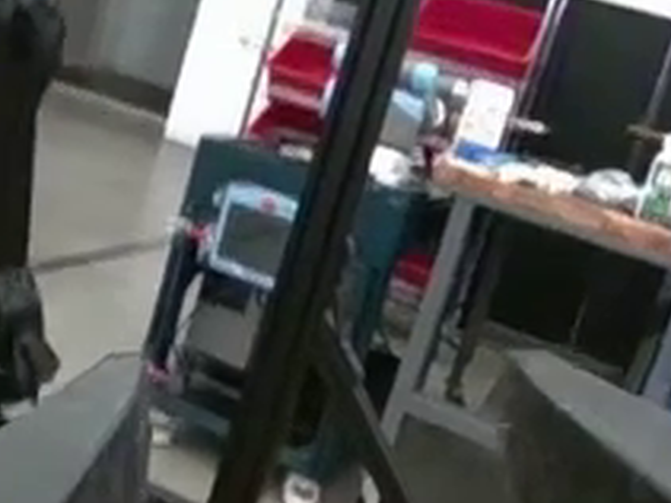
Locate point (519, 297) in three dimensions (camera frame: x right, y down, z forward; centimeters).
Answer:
(56.8, 14.2, 333.9)

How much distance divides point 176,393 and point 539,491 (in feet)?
9.578

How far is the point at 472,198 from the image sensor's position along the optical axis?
101.58 inches

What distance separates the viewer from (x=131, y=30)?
18.553ft

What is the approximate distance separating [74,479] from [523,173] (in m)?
2.622

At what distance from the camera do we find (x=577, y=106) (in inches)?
149.76

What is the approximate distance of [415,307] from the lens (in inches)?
115.58

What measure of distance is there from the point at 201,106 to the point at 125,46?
549mm

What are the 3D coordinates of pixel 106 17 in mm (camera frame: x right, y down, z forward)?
(-1297, -1317, 5636)

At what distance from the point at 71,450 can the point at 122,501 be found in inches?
0.49

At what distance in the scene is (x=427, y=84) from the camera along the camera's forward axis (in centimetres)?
278.0

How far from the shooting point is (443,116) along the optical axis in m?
2.775

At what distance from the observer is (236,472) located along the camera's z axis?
819mm

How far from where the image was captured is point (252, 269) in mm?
2710

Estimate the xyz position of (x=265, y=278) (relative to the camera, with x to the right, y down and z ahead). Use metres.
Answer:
(-0.191, 0.069, 2.697)

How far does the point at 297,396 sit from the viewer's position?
0.810 meters
